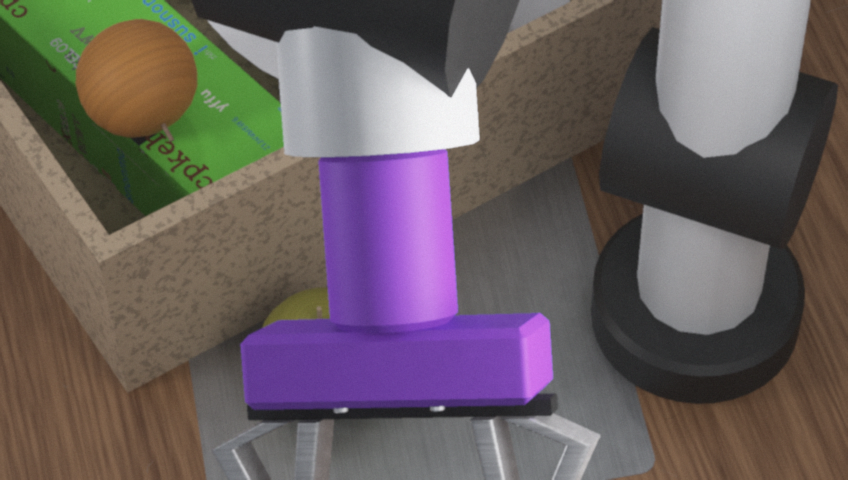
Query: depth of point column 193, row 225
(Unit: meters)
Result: I'd say 1.21 metres.
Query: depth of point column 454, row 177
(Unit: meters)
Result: I'd say 1.31 metres.
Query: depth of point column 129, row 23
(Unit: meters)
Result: I'd say 1.26 metres.
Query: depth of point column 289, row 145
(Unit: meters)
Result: I'd say 0.81 metres.
